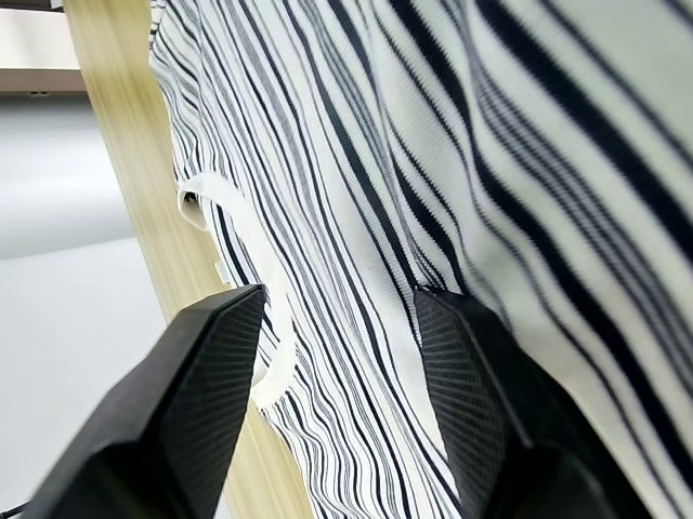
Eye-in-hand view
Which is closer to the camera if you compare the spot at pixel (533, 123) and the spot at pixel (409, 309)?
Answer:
The spot at pixel (533, 123) is the nearer one.
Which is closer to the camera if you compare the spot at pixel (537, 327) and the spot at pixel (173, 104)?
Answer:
The spot at pixel (537, 327) is the nearer one.
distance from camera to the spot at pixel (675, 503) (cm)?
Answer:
The spot at pixel (675, 503) sits about 7.0 centimetres away.
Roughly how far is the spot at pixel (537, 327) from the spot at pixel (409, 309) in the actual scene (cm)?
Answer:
Somewhere around 4.0 centimetres.
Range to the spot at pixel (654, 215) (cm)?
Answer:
The camera is 6.1 centimetres from the spot at pixel (654, 215).
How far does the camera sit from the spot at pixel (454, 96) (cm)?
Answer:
Roughly 7.5 centimetres from the viewpoint.
